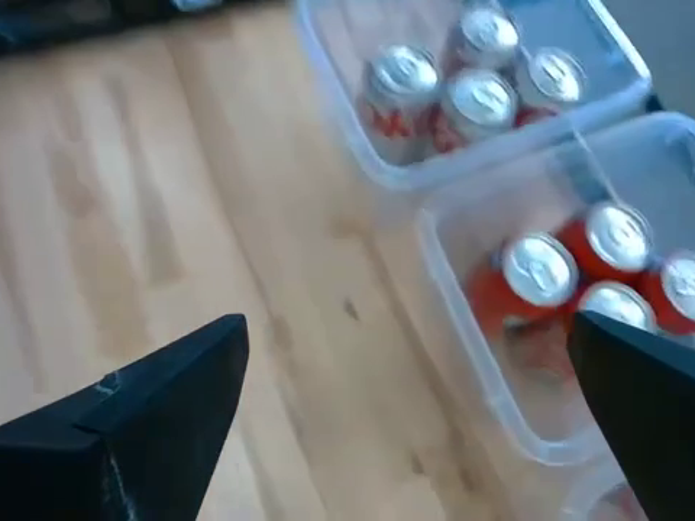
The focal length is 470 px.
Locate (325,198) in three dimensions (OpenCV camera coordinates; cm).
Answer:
(-2.1, -6.0, 46.0)

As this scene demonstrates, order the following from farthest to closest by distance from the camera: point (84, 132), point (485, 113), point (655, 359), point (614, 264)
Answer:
point (84, 132) > point (485, 113) > point (614, 264) > point (655, 359)

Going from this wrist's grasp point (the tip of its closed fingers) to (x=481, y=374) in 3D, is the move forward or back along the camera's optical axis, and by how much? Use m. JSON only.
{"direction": "forward", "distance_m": 0.167}

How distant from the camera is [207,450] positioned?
89 mm

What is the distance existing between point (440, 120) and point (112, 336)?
32.6cm

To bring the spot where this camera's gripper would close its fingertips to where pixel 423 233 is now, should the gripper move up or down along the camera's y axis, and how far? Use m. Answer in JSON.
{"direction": "up", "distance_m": 0.036}

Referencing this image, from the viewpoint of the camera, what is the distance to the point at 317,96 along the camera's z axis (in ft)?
1.625

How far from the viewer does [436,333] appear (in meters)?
0.431

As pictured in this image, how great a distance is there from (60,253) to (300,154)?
0.231 m

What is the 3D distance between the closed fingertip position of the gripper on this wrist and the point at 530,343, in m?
0.297

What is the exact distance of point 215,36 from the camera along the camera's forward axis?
0.504 m

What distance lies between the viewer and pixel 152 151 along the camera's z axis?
0.457 meters

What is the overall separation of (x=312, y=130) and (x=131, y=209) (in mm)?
186

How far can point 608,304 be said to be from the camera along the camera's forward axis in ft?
1.059

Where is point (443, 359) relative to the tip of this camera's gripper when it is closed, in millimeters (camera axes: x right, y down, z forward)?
(71, 71, 315)

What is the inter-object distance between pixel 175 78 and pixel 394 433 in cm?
40.2

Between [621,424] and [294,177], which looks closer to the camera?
[621,424]

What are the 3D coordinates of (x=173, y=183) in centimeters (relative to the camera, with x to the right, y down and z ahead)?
(-16.2, -7.2, 44.9)

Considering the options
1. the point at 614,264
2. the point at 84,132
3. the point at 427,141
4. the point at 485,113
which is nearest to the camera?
the point at 614,264

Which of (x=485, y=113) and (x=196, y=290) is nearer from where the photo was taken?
(x=485, y=113)

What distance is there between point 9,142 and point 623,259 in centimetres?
53.3

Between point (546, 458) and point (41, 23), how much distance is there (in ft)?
1.885

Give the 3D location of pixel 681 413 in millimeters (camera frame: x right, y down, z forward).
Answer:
(56, 26, 75)

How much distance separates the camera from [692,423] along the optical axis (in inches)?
2.86

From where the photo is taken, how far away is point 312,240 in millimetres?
446

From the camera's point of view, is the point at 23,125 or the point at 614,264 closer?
the point at 614,264

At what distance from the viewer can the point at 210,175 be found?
455 mm
